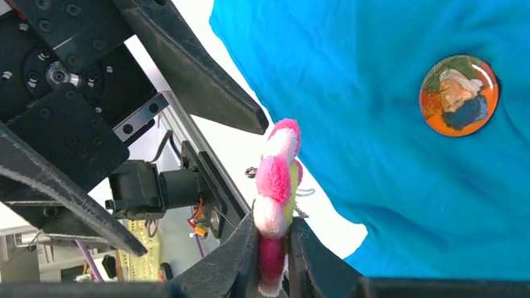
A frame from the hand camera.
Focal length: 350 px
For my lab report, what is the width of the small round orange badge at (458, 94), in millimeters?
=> 42mm
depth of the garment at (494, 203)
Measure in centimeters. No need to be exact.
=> 18cm
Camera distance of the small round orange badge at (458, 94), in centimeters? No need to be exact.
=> 19cm
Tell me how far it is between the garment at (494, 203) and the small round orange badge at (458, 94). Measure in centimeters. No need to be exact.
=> 6cm
